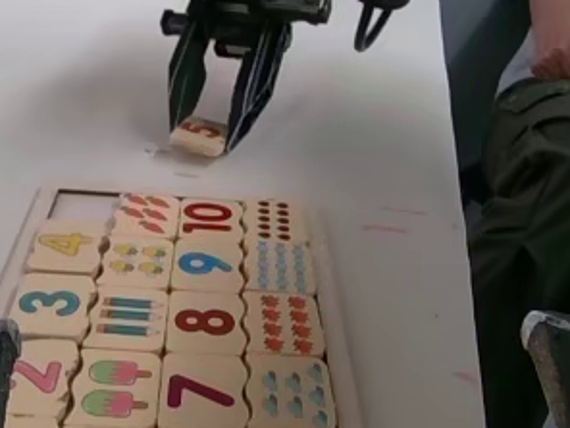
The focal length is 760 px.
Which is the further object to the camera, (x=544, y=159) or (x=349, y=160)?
(x=544, y=159)

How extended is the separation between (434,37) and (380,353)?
39.2 cm

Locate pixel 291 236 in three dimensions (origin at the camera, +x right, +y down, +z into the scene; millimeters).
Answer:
(2, 10, 331)

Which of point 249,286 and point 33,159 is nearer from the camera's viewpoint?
point 249,286

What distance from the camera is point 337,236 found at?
13.62 inches

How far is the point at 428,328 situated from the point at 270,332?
0.07m

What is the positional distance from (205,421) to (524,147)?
78.9cm

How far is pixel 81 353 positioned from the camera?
248mm

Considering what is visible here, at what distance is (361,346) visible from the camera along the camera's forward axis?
28.1 cm

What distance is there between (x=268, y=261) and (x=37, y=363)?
0.11 metres

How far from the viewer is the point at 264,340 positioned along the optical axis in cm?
26.8

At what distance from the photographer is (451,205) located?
0.39m

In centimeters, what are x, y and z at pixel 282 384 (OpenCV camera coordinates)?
(-0.1, 5.6, 24.9)

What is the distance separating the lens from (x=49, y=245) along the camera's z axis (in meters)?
0.30

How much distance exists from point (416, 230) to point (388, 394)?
0.12 metres

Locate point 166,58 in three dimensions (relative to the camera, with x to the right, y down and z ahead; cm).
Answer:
(-7.9, -10.3, 50.7)

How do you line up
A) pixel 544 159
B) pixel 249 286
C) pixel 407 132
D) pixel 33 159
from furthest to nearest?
1. pixel 544 159
2. pixel 407 132
3. pixel 33 159
4. pixel 249 286

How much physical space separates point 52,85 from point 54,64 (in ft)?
0.12

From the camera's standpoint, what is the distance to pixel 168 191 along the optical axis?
1.178 ft

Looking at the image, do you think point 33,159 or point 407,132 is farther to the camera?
point 407,132

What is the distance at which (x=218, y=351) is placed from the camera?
259 millimetres

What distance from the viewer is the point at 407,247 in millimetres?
346

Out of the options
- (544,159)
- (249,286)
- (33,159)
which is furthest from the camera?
(544,159)
